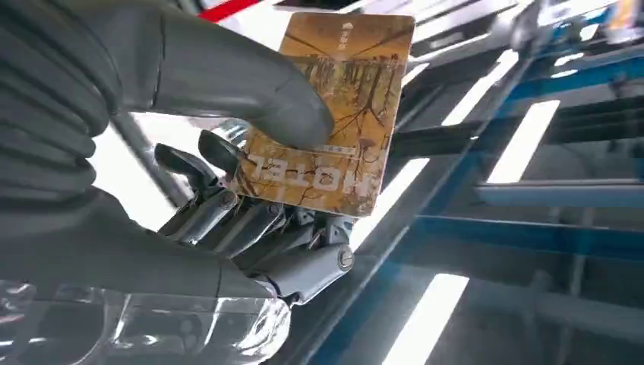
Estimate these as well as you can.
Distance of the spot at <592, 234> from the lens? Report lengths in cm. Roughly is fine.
180 centimeters
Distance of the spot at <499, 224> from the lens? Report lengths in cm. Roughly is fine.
209 centimeters
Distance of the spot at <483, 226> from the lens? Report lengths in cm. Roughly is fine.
217 centimeters
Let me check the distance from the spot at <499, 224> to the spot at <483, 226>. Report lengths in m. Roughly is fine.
0.10 meters
